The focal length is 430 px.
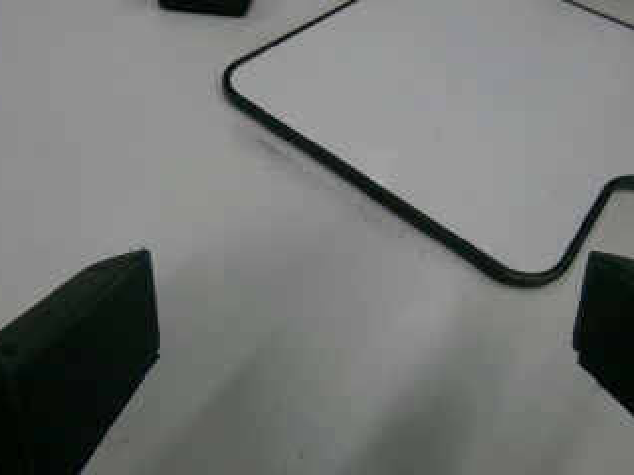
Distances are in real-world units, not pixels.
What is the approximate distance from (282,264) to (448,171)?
76 mm

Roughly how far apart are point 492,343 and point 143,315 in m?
0.101

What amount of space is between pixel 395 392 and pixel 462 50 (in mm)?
178

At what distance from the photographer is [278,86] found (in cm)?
19.3

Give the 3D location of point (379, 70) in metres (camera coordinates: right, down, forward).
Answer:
(0.030, -0.080, 0.204)

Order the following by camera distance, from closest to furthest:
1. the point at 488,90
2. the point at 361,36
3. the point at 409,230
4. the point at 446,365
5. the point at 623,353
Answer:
the point at 623,353
the point at 446,365
the point at 409,230
the point at 488,90
the point at 361,36

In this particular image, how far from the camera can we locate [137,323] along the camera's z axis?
0.081 m

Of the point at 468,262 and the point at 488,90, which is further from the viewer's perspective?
the point at 488,90

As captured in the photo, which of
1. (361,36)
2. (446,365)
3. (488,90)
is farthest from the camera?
(361,36)

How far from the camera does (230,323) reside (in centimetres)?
13.1

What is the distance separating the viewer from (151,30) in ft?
0.718

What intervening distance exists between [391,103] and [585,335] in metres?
0.134

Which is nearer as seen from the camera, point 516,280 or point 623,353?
point 623,353

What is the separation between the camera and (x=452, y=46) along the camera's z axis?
0.718 feet

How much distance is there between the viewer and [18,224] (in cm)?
14.7

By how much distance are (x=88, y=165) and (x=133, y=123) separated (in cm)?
2.7

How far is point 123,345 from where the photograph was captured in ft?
0.253

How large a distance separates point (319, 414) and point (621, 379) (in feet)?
0.236

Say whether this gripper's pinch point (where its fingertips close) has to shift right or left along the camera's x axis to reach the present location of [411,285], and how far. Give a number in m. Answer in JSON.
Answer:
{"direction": "right", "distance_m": 0.019}

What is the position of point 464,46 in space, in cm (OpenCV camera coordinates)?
(7.6, -9.9, 22.0)

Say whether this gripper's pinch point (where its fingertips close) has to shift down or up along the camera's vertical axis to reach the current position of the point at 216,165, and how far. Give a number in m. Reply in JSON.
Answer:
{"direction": "up", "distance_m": 0.035}

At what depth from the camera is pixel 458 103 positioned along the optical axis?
19.2 centimetres

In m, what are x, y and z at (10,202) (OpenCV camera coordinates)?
(-0.107, -0.012, 0.152)

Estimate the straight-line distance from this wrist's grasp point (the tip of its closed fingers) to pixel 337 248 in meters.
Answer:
0.036

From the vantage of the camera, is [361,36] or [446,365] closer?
[446,365]

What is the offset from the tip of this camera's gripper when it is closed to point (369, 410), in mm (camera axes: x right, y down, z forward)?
(2, 40, 5)

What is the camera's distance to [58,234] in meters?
0.146
